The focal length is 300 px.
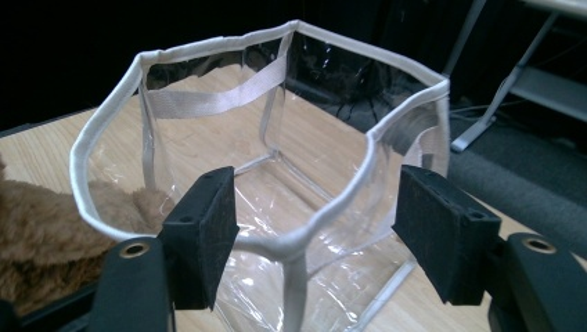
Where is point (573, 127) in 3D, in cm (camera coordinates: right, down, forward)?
(158.5, -21.3, 168.7)

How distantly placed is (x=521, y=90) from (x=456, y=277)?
1.940m

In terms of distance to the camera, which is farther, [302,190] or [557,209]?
[557,209]

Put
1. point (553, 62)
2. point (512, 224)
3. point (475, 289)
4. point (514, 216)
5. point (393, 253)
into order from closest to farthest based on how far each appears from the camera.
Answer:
point (475, 289) < point (393, 253) < point (512, 224) < point (514, 216) < point (553, 62)

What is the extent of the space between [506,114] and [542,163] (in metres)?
0.398

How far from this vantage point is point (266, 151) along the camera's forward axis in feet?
1.530

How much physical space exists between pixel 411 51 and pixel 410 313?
81.50 inches

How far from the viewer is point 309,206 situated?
399mm

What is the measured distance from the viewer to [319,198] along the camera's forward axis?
0.410 meters

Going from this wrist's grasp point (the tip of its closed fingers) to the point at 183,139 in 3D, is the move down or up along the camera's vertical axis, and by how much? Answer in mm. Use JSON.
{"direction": "up", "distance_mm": 48}

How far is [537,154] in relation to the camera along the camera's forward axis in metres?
1.667

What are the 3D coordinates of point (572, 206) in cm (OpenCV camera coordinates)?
(130.6, 19.2, 139.7)

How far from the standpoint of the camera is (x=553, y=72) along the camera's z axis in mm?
1554

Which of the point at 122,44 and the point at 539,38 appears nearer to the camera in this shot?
the point at 122,44

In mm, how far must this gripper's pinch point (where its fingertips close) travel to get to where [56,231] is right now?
257

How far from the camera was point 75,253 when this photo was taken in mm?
254

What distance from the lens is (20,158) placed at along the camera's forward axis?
401 millimetres

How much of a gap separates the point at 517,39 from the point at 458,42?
298mm

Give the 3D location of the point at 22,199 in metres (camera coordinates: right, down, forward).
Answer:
(-0.230, 0.029, 0.254)

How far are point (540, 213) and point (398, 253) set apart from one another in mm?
1410

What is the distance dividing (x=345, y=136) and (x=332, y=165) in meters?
0.079

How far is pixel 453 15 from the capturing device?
1792 mm

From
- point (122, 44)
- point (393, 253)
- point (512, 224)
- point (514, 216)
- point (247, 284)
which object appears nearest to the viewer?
point (247, 284)

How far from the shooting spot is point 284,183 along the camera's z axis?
0.425 meters

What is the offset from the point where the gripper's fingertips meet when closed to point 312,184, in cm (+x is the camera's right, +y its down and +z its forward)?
(1.9, 2.0, 31.6)

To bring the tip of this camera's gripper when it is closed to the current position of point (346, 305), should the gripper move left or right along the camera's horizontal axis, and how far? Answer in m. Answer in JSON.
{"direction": "right", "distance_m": 0.046}

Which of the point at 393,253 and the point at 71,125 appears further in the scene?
the point at 71,125
